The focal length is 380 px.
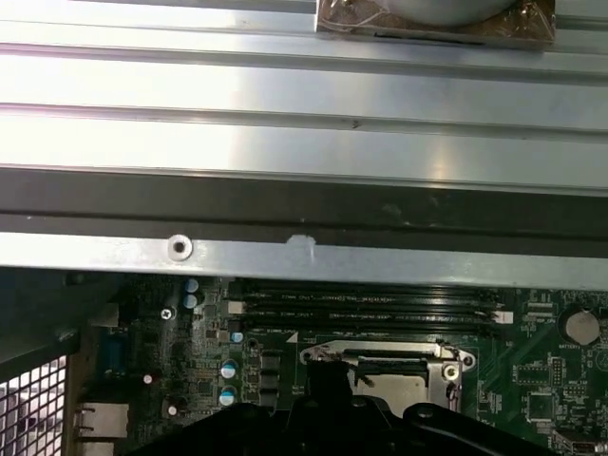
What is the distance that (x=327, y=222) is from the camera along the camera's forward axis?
0.071 meters

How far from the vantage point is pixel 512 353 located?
221mm

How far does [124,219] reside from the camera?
7.1 cm

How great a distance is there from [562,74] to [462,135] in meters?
0.083

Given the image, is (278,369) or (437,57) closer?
(278,369)

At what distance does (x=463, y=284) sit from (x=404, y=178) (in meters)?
0.185

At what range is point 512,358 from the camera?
22.1cm

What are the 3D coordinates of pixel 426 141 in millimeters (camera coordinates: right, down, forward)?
(83, -61, 251)

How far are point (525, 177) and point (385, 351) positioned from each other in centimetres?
15.0

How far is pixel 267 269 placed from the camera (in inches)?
2.82

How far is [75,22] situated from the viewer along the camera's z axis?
9.64 inches

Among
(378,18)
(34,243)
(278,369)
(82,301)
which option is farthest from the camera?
(378,18)

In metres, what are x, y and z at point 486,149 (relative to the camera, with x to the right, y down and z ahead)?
(0.124, -0.055, 0.251)

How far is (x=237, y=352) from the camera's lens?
8.49 inches

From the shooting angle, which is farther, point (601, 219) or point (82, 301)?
point (82, 301)

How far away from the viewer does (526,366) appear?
8.70 inches

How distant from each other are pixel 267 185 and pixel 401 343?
176mm

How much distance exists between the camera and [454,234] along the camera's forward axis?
0.237 feet

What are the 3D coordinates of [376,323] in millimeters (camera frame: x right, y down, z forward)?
(43, 53, 218)

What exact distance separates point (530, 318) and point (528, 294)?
14 millimetres

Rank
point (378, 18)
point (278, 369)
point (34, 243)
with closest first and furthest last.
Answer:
point (34, 243)
point (278, 369)
point (378, 18)

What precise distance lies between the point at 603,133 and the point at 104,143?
33.2 centimetres
